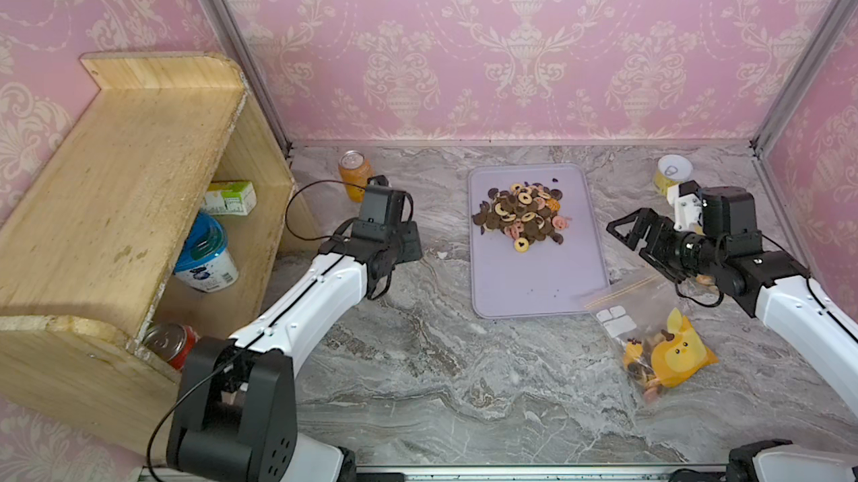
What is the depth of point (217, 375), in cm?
47.5
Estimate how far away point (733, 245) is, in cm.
64.5
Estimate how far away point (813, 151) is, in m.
1.076
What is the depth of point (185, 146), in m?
0.638
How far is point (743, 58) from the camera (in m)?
1.077
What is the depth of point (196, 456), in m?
0.441
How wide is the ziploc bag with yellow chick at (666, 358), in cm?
9.7
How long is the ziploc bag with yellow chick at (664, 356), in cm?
14.7
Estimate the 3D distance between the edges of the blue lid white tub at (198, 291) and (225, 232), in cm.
10.2
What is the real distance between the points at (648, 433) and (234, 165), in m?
0.811
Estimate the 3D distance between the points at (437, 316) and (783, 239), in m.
0.745
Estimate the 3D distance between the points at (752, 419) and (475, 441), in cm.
46.0
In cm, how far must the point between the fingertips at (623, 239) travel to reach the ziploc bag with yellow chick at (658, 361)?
21.2
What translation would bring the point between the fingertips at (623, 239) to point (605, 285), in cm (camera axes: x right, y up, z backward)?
-0.1, -10.0, -13.1
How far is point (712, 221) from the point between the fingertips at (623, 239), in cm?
19.4
